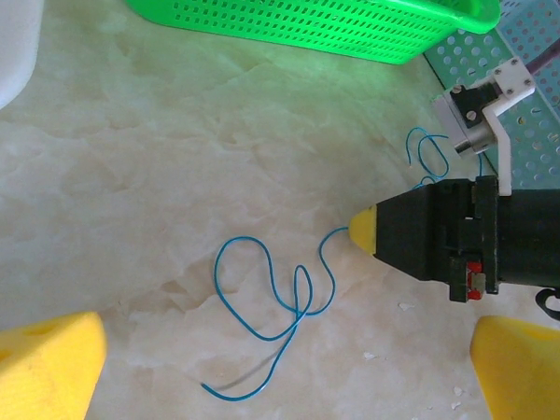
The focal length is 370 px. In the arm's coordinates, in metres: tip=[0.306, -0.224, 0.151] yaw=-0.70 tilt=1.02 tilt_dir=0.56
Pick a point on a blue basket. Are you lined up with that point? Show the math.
Blue basket: pixel (547, 126)
Going straight down, the gripper lands at: (176, 364)
Error right in the picture ≈ 0.302 m
Error up in the picture ≈ 0.217 m
Picture right, in the arm's axes = (cos(yaw), sin(yaw)) = (cos(-0.70), sin(-0.70)) = (0.765, -0.644)
Picture up, in the arm's axes = (-sin(yaw), cos(yaw)) = (0.644, 0.765)
Move = error right × picture right + error up × picture up = 0.302 × (0.765, -0.644) + 0.217 × (0.644, 0.765) = (0.371, -0.028) m
Target = tip + move = (0.306, -0.224) + (0.371, -0.028) = (0.677, -0.252) m
Distance to move = √(0.371² + (-0.028)²) = 0.372 m
Lined up (within 0.02 m)? 0.372 ≥ 0.02, so no
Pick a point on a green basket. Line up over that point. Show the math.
Green basket: pixel (379, 16)
Going straight down, the gripper lands at: (176, 364)
Error right in the picture ≈ 0.109 m
Error up in the picture ≈ 0.266 m
Picture right, in the arm's axes = (cos(yaw), sin(yaw)) = (cos(-0.70), sin(-0.70)) = (0.765, -0.644)
Picture up, in the arm's axes = (-sin(yaw), cos(yaw)) = (0.644, 0.765)
Move = error right × picture right + error up × picture up = 0.109 × (0.765, -0.644) + 0.266 × (0.644, 0.765) = (0.255, 0.133) m
Target = tip + move = (0.306, -0.224) + (0.255, 0.133) = (0.561, -0.091) m
Distance to move = √(0.255² + 0.133²) = 0.288 m
Lined up before the move (within 0.02 m)? 0.288 ≥ 0.02, so no
